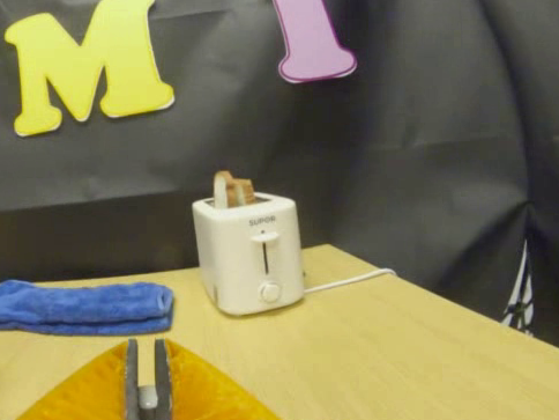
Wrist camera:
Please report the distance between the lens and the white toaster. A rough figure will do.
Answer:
The depth is 46 cm.
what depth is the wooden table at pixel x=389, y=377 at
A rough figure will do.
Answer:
The wooden table at pixel x=389, y=377 sits about 30 cm away.
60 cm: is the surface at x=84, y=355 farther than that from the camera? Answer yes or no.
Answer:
no
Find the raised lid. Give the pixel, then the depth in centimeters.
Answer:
I can't see the raised lid here.
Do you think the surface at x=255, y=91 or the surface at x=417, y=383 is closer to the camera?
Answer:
It's the surface at x=417, y=383.
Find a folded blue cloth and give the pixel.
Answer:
x=67, y=306
